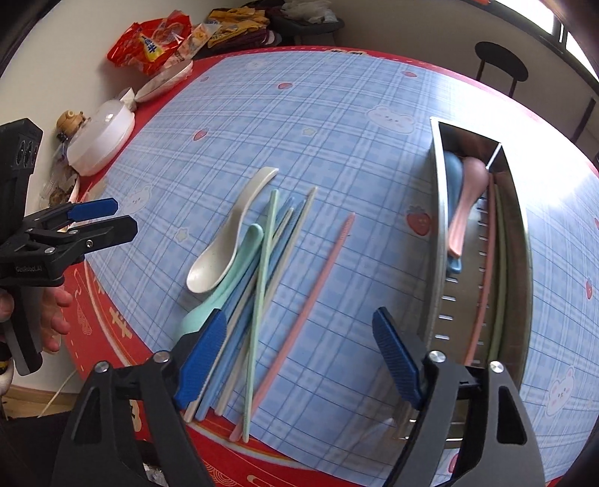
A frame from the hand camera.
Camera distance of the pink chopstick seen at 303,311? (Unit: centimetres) 17.4
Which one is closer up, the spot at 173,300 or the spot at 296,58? spot at 173,300
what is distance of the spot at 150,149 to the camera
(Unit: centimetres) 33.2
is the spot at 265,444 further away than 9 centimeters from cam yes
